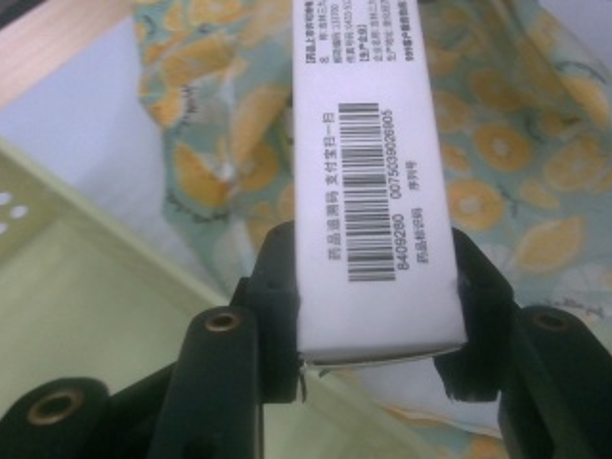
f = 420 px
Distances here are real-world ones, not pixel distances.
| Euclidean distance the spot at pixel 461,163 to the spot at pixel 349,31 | 0.259 m. |
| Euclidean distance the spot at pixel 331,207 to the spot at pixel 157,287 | 0.209 m. |
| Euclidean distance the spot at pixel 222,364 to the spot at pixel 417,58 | 0.068 m. |
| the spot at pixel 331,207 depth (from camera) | 0.072 m. |
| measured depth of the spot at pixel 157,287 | 0.255 m. |
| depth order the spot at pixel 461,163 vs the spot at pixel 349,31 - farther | The spot at pixel 461,163. |
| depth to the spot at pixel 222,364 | 0.057 m. |
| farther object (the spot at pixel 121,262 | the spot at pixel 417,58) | The spot at pixel 121,262. |
